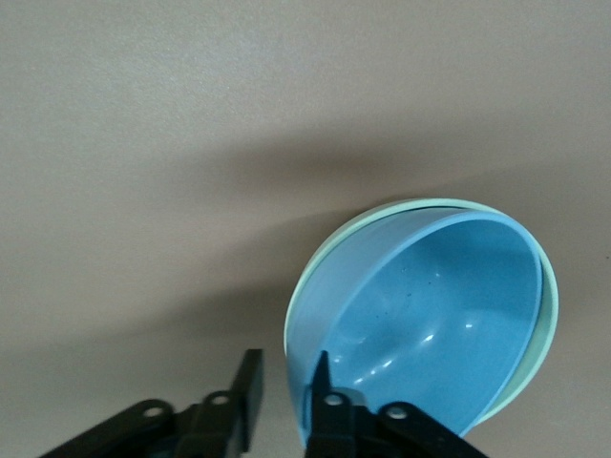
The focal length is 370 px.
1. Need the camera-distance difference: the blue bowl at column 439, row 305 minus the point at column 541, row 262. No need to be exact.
34mm.
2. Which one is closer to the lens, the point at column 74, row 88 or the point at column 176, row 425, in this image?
The point at column 176, row 425.
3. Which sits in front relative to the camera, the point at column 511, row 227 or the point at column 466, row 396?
The point at column 511, row 227.
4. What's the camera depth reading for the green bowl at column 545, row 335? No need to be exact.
184mm.
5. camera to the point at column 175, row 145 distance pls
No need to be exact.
194mm.
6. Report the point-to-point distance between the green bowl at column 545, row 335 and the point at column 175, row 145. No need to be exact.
213mm.
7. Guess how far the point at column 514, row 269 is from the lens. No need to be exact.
174mm.
